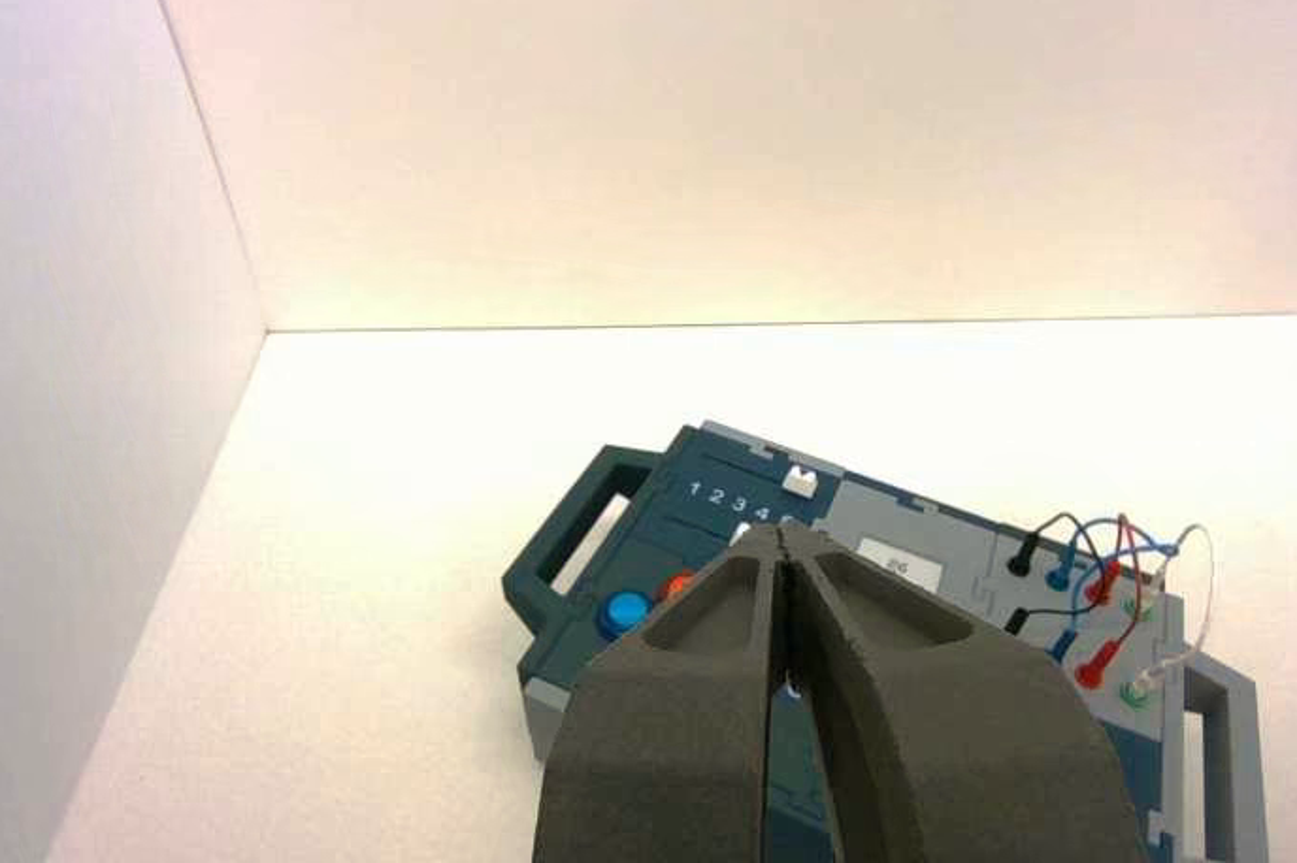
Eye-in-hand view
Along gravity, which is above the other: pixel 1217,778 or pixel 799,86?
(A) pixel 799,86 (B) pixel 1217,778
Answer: A
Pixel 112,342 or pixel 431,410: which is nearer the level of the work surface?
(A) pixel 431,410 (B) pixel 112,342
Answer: A
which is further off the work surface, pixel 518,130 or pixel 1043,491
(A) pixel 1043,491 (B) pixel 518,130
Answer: B
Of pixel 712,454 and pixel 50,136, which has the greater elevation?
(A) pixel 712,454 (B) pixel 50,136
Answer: B
